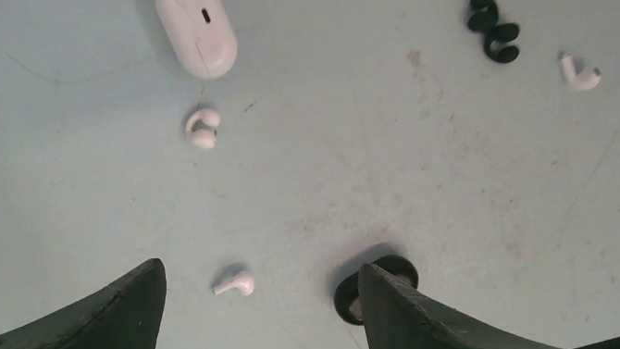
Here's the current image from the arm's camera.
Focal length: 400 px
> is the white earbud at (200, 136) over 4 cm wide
No.
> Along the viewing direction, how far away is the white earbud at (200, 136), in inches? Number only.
10.6
